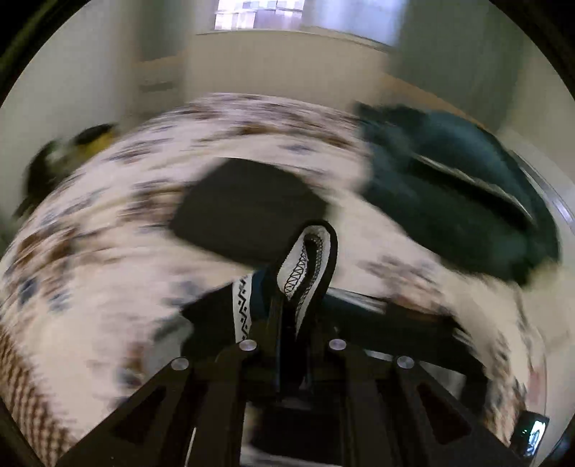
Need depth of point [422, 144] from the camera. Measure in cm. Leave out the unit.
42.3
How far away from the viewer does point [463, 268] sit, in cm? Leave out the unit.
42.7
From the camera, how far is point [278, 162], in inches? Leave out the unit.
22.1
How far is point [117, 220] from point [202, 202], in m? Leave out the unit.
0.198
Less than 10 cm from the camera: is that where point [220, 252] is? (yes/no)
No
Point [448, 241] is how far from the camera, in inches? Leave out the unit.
16.1
